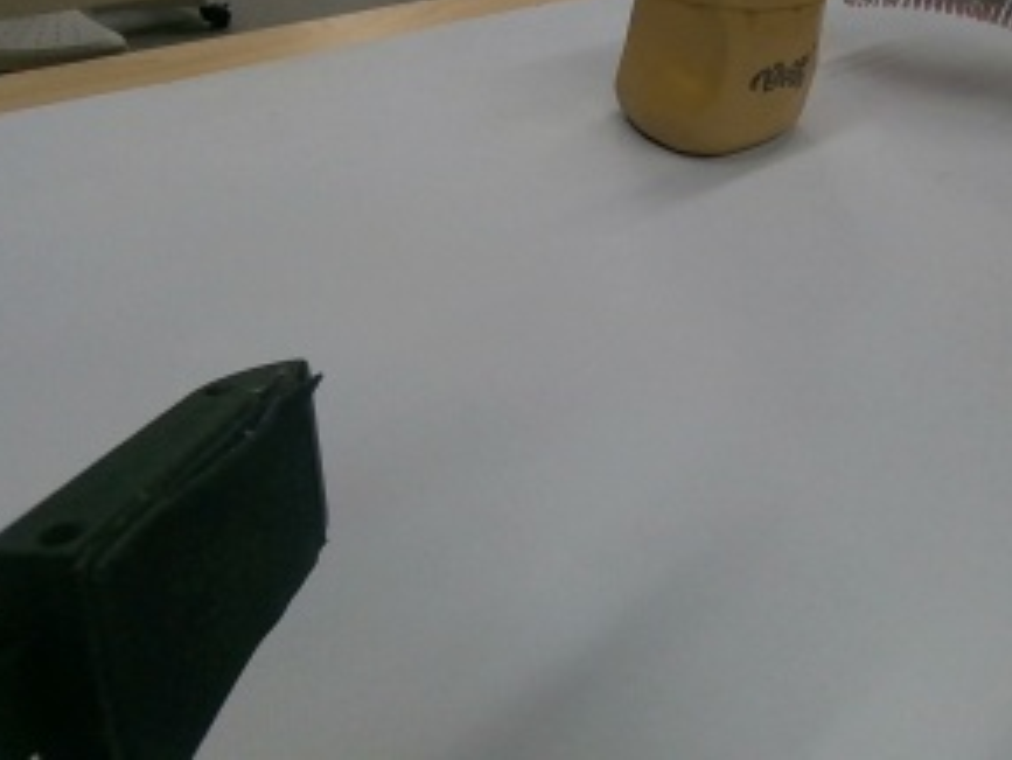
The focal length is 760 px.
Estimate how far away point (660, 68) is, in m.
0.30
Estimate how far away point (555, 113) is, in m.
0.34
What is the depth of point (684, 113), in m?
0.30
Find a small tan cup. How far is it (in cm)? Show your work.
Pixel: (716, 68)
Opposite edges: (631, 11), (812, 51)
Apparent size = sqrt((812 - 631)^2 + (51 - 11)^2) = 185 px
True size: about 7.4 cm
Distance = focal length * true size / apparent size = 760 * 7.4 / 185 = 30.4 cm
